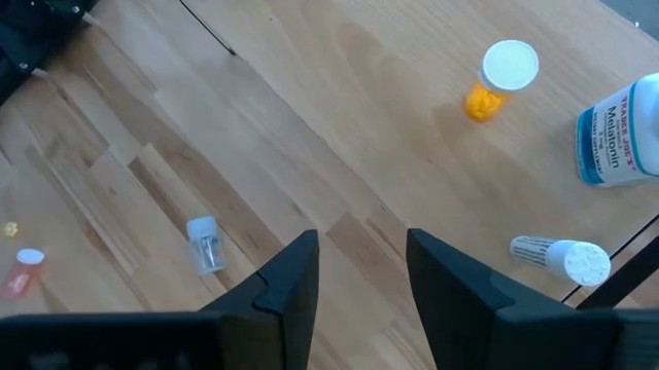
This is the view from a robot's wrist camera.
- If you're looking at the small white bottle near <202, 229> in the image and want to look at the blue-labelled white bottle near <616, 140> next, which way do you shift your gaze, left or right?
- Right
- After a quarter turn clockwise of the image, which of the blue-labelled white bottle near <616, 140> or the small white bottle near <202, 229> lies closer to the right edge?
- The blue-labelled white bottle
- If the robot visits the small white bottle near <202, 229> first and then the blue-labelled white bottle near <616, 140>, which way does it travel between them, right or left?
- Right
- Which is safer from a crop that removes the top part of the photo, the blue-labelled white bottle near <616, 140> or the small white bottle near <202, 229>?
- The small white bottle
